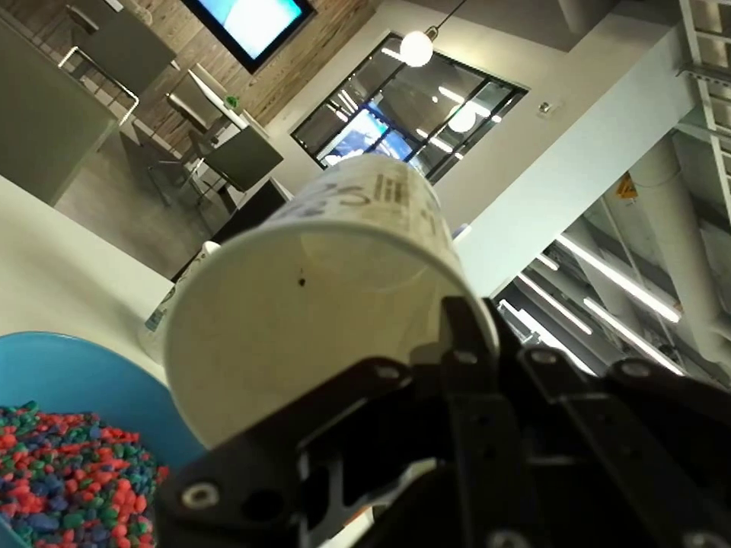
Which lies at a shorter distance from the camera: the spot at pixel (563,273) or the spot at pixel (424,81)?
The spot at pixel (424,81).

What is the distance between the camera and the spot at pixel (254,87)?
538 centimeters.

Give me the depth of the spot at pixel (357,58).
545 centimeters.

please estimate depth for the spot at pixel (641,32)
325 centimeters.

camera distance: the spot at pixel (560,403) less than the spot at pixel (423,155)? Write 1 for yes and 0 for no.
1

Distance from the spot at pixel (424,81) to the spot at pixel (357,58)?
81 centimeters.

Calculate the distance from the spot at pixel (641,32) to the spot at pixel (560,403).
379 centimeters.

Between the spot at pixel (254,87) and the spot at pixel (423,155), what's the distance?
185 centimeters.

